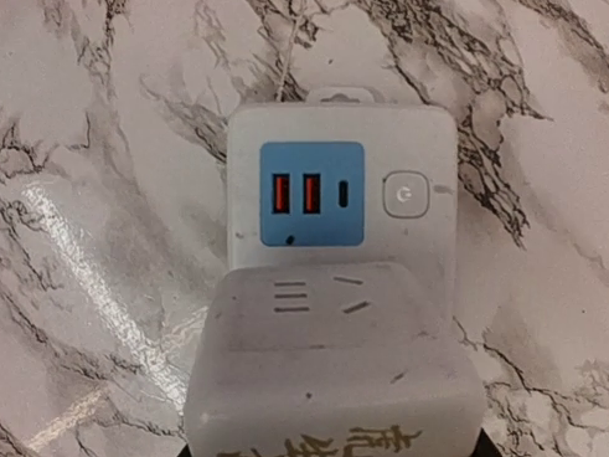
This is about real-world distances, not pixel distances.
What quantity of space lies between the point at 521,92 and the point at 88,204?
0.195 metres

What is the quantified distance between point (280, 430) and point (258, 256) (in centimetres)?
7.8

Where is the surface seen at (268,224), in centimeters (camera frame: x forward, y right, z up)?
(13.7, -1.2, 0.1)

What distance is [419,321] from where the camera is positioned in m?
0.085

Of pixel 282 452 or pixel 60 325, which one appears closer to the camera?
pixel 282 452

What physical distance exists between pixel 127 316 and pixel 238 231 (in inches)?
3.02

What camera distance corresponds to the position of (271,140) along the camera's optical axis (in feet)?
0.448

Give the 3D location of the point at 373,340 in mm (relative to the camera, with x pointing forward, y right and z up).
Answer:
(78, 13, -21)

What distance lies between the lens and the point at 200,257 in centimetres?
17.2

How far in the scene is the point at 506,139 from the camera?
0.165m

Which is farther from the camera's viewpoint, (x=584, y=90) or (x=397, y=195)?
(x=584, y=90)

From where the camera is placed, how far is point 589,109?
0.533 ft

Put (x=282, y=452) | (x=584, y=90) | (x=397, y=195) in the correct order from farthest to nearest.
(x=584, y=90), (x=397, y=195), (x=282, y=452)

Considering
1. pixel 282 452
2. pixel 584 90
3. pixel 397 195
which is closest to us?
pixel 282 452

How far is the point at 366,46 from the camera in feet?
0.540

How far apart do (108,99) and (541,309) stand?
21.3cm

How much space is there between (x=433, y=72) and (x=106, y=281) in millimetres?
165

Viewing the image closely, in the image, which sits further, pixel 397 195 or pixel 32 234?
pixel 32 234

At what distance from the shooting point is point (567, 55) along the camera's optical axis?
0.529 feet

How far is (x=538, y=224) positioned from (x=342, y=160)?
0.096m

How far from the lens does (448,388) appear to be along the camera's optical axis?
0.067 m

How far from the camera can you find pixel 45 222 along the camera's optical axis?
0.173 meters

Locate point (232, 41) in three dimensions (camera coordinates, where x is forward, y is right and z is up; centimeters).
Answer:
(16.6, -3.0, 7.8)
